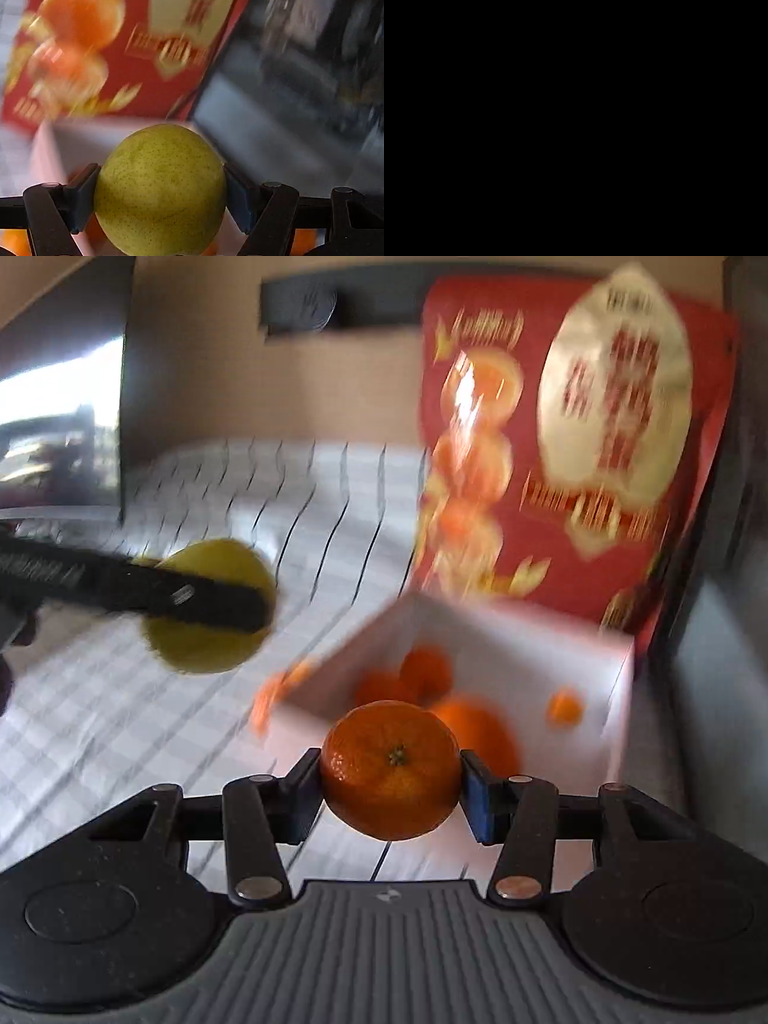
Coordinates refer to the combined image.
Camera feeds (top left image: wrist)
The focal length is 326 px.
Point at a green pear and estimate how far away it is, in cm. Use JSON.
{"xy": [159, 190], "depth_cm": 11.3}
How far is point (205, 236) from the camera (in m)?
0.117
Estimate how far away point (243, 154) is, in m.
0.431
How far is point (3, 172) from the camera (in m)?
0.317
